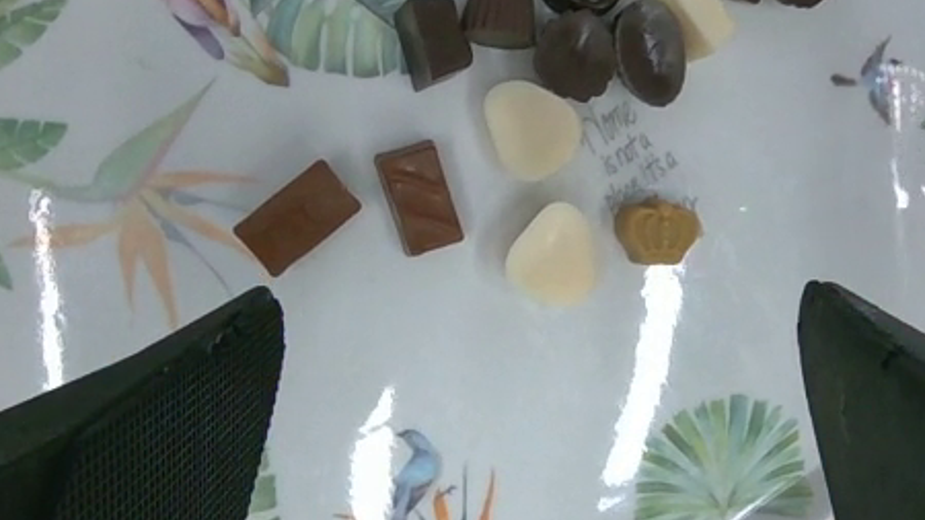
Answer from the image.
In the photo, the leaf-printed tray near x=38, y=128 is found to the left of the gripper.
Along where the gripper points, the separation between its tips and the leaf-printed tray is 4 in.
